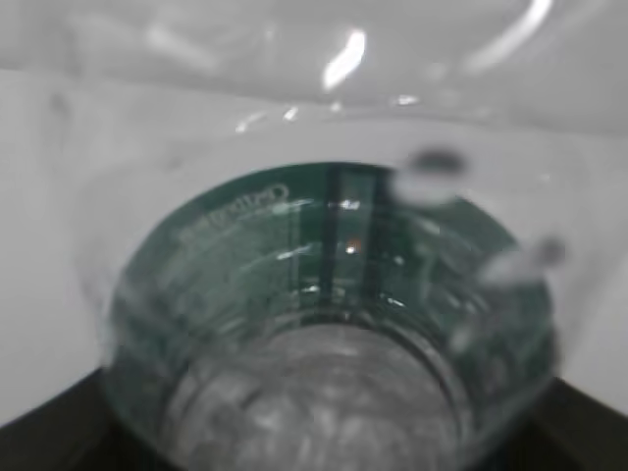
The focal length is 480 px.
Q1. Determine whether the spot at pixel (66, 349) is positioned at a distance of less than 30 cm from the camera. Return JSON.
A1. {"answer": true}

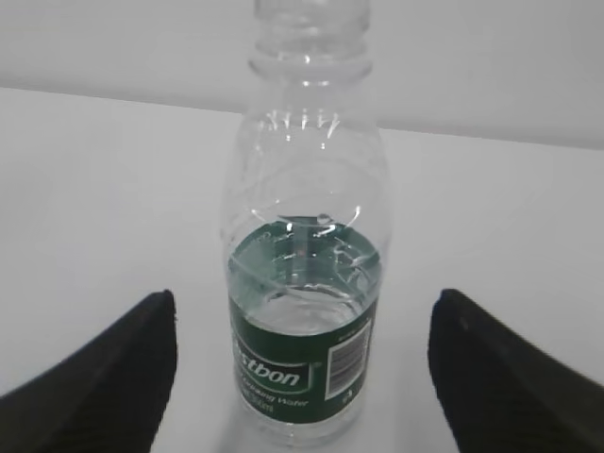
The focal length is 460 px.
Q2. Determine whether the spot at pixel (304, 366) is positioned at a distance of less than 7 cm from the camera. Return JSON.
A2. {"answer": false}

